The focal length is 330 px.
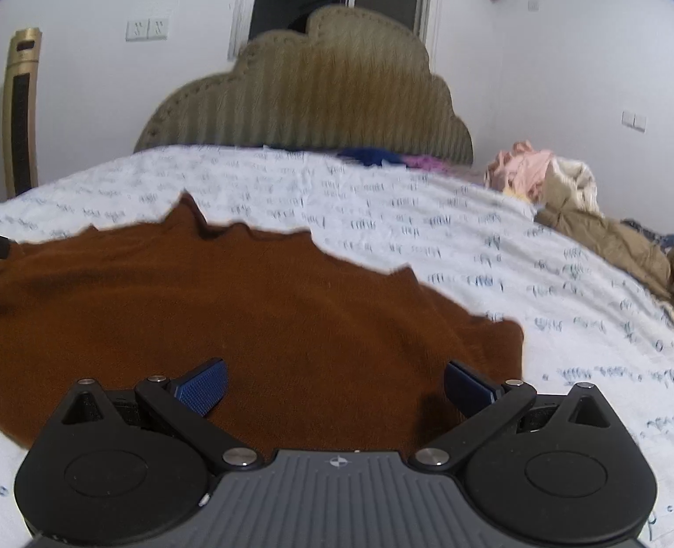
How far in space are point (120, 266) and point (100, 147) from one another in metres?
1.155

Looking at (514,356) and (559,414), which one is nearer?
(559,414)

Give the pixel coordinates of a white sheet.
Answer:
[429,201]

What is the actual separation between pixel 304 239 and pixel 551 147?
214.0 cm

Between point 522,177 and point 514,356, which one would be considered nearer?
point 514,356

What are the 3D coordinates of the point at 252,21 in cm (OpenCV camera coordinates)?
(-37.6, -113.3, 110.8)

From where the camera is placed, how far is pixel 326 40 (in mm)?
1233

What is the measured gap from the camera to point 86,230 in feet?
0.964

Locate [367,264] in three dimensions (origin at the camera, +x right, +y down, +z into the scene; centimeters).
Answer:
(3.0, -0.9, 32.0)

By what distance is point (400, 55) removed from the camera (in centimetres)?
148.1

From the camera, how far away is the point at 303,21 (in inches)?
48.49

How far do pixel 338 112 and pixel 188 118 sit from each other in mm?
713

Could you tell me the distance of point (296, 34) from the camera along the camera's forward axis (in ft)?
3.797

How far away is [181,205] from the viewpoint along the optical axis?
0.327 metres

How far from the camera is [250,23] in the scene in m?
1.103

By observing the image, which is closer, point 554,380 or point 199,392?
point 199,392

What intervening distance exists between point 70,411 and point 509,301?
32.4cm

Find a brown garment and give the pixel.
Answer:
(253, 307)

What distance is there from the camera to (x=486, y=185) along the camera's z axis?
1141 mm
